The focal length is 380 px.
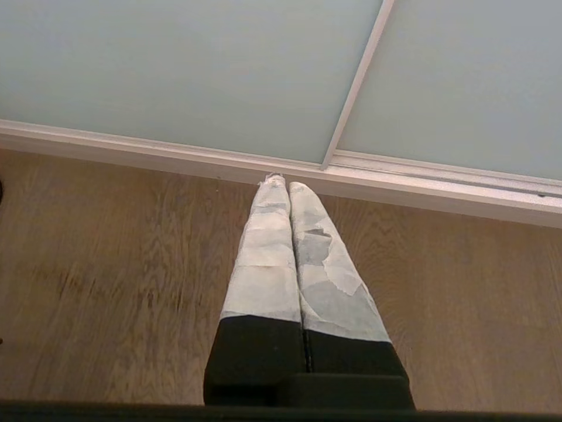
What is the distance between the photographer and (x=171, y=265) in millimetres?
733

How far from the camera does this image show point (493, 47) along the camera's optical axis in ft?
1.67

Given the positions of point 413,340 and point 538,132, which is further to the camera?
point 413,340

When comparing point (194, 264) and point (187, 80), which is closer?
point (187, 80)

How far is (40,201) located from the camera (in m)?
0.75

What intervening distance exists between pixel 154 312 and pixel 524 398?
2.278 ft

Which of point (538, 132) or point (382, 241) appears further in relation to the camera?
point (382, 241)

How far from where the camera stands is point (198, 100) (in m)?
0.64

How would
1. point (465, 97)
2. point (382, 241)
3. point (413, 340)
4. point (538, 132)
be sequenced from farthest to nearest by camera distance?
1. point (382, 241)
2. point (413, 340)
3. point (538, 132)
4. point (465, 97)

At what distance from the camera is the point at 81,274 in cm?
70.1

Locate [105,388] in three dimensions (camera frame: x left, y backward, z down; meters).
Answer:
(0.303, -0.623, 0.307)

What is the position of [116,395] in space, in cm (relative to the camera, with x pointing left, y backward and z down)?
(27.4, -60.2, 30.8)

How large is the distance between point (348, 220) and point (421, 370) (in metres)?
0.32

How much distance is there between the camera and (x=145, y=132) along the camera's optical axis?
0.74 m

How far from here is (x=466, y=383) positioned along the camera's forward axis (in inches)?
28.02

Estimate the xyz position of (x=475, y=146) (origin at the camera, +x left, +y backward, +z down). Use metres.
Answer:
(-0.338, -0.688, -0.112)

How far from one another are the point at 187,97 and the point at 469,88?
17.30 inches

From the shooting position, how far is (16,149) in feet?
2.60

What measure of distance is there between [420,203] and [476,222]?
0.13 meters

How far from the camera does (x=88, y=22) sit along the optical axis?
0.51 metres

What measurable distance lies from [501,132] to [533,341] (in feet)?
1.37

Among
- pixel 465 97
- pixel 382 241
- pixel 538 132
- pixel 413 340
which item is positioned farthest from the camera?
pixel 382 241

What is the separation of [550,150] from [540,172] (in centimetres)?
6.2
